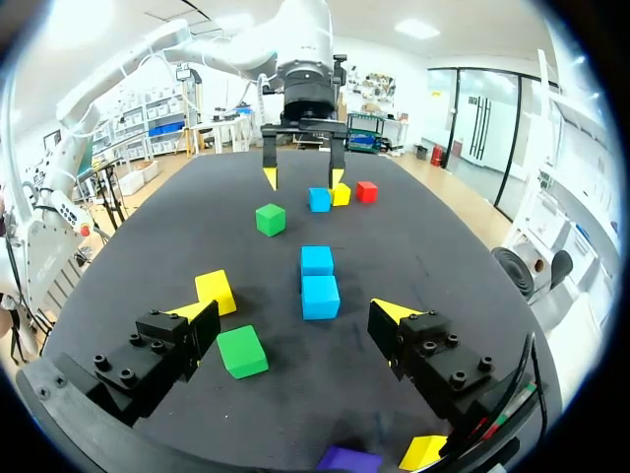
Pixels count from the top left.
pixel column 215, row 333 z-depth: 0.096 m
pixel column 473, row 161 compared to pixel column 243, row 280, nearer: pixel column 243, row 280
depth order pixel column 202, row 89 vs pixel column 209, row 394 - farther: pixel column 202, row 89
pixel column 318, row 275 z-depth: 0.202 m
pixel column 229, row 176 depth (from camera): 0.457 m
